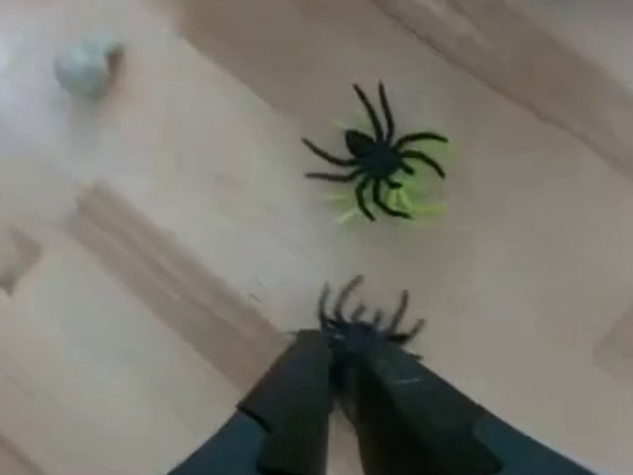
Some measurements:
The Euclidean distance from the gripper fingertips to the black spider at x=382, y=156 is 0.061 m.
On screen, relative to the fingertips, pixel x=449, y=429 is lower.
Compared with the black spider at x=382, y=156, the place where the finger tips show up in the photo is lower.
